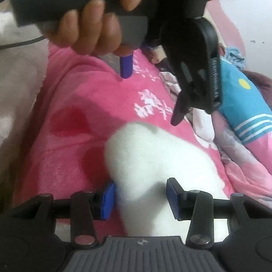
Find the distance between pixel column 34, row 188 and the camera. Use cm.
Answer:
About 14.7 centimeters
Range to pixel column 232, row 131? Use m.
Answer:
About 0.647 meters
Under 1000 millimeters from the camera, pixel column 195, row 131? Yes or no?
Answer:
Yes
